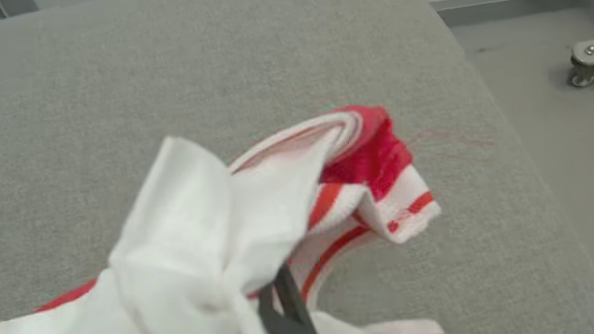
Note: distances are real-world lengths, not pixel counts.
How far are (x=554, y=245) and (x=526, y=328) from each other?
53 millimetres

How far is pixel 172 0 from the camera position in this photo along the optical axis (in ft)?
1.166

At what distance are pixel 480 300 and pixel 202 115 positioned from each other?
191 millimetres

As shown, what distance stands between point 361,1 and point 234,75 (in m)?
0.125

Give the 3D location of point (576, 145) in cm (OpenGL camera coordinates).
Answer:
(44.8, 3.1, -79.0)

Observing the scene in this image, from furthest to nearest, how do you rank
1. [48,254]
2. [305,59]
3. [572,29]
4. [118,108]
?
1. [572,29]
2. [305,59]
3. [118,108]
4. [48,254]

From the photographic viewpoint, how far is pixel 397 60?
0.328 metres

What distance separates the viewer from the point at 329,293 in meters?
0.225

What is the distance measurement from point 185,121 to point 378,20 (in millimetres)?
166

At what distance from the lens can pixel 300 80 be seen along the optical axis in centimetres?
30.8

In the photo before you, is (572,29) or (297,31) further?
(572,29)

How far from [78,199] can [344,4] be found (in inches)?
9.58

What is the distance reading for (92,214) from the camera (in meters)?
0.236

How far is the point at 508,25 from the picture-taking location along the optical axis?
93.3cm

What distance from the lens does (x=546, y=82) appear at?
86.2 centimetres

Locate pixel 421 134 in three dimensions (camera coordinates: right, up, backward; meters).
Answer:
(0.075, 0.020, -0.292)

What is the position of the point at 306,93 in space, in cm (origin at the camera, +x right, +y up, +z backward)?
(0.5, 4.8, -30.1)

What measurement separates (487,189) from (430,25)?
0.142 meters

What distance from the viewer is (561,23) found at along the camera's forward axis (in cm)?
93.9

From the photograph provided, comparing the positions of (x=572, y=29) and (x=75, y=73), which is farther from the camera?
(x=572, y=29)

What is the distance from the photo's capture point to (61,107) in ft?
0.920

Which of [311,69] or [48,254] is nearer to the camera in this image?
[48,254]

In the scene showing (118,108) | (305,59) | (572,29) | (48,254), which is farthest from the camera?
(572,29)
